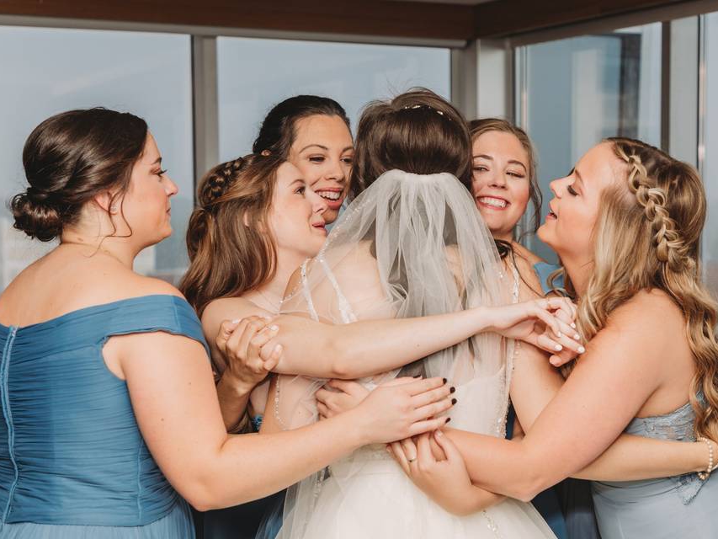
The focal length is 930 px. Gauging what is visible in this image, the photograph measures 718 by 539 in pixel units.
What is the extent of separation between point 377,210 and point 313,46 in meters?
2.55

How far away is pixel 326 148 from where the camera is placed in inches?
112

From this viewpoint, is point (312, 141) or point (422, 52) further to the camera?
point (422, 52)

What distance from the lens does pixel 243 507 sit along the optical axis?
93.0 inches

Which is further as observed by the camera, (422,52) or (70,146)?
(422,52)

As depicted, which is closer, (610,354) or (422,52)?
(610,354)

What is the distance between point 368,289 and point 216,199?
0.69 metres

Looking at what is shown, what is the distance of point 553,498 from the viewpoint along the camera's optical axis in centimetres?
227

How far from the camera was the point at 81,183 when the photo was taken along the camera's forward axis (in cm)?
174

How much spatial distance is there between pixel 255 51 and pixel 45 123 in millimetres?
2422

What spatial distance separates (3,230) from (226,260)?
1.78m

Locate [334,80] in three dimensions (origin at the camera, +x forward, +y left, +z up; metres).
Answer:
(4.30, 0.11, 0.88)

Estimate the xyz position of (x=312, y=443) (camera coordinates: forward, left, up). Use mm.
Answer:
(1704, 85, -320)

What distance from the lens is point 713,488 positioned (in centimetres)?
206

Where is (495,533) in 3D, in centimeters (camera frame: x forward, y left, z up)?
(186, -27, -53)

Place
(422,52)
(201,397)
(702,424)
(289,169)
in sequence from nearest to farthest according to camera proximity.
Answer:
(201,397) < (702,424) < (289,169) < (422,52)

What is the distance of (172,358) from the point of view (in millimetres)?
1661

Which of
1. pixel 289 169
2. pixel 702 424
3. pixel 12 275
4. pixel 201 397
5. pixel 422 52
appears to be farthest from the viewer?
pixel 422 52

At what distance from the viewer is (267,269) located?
2.33m

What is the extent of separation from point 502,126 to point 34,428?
153cm

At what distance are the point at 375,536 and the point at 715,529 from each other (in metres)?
0.77

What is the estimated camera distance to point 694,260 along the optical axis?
2.05m

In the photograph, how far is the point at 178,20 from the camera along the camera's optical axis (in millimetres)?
3750
